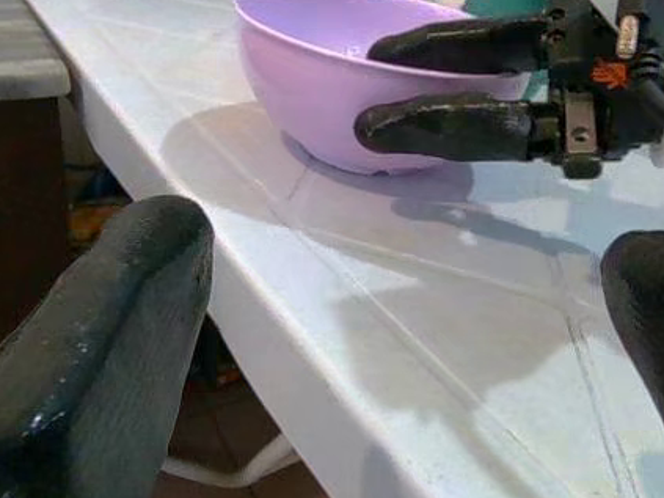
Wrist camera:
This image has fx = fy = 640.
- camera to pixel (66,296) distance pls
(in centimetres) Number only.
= 7.1
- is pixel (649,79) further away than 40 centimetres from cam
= no
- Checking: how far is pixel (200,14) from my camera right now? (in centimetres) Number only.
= 52.9
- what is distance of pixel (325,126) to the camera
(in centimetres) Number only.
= 26.5
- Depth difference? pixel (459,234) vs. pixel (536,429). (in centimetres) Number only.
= 8.5
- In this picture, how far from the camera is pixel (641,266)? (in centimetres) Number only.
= 9.2
